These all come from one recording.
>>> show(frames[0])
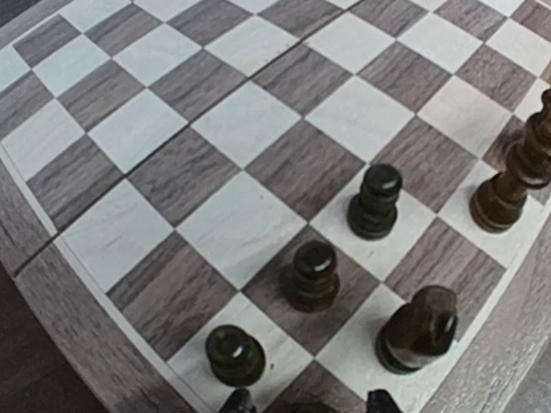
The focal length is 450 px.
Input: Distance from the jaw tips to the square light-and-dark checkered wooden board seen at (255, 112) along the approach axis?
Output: That'd be 9.6 cm.
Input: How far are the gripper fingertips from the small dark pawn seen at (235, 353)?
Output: Distance is 2.2 cm.
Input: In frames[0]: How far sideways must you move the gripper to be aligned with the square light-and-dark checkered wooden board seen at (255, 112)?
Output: Best guess: 2.1 cm left.
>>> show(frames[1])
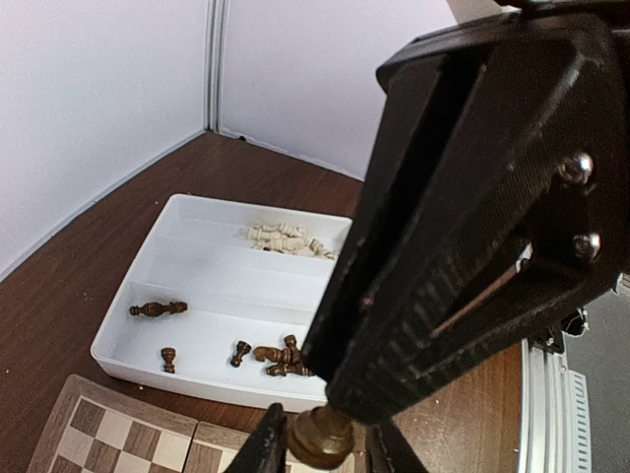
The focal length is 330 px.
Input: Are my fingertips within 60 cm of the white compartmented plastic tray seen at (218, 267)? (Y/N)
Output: Y
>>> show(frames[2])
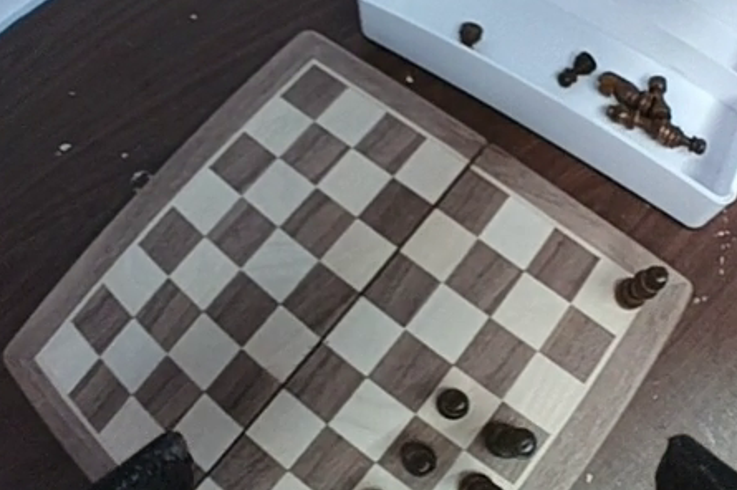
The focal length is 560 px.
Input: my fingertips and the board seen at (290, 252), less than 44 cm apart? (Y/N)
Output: Y
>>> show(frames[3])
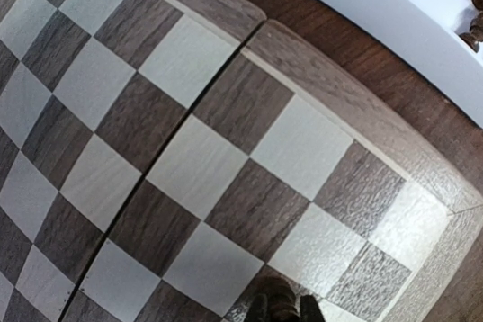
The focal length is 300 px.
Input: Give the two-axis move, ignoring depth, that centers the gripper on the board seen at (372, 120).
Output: The move is 3.6 cm right and 4.8 cm up.
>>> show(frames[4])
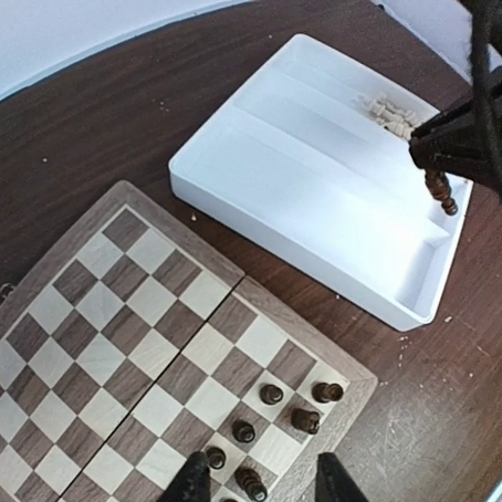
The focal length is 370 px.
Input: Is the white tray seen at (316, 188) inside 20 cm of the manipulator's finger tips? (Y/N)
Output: N
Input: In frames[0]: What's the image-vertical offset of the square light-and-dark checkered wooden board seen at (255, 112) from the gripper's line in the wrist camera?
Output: Moving 4.1 cm up aligns it.
